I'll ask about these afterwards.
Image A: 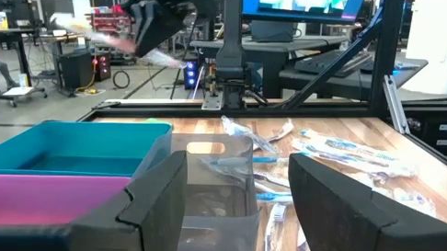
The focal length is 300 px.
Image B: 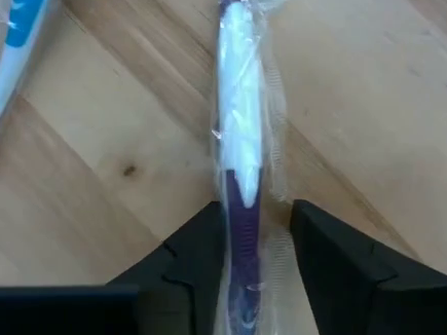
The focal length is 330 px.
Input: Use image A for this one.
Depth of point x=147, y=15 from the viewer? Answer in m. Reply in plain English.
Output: Looks like 0.370 m.
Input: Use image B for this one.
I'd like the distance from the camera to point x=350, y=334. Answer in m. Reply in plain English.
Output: Roughly 0.066 m.
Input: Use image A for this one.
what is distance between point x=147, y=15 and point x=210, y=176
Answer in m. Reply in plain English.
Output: Looks like 0.226 m.
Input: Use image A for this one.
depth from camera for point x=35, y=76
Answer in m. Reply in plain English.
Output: Somewhere near 3.503 m.
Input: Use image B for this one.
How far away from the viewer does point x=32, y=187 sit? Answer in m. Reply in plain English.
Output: Approximately 0.108 m.
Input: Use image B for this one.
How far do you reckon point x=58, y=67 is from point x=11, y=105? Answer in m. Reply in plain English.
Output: The distance is about 0.019 m.
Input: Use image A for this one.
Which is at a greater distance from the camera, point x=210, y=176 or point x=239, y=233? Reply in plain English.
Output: Point x=210, y=176 lies farther out.
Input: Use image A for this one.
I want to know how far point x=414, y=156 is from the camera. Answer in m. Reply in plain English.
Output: Its depth is about 0.538 m.
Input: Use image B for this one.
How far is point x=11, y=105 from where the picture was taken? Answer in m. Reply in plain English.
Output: Approximately 0.106 m.
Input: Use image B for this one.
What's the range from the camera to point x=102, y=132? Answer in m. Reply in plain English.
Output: Estimated at 0.105 m.
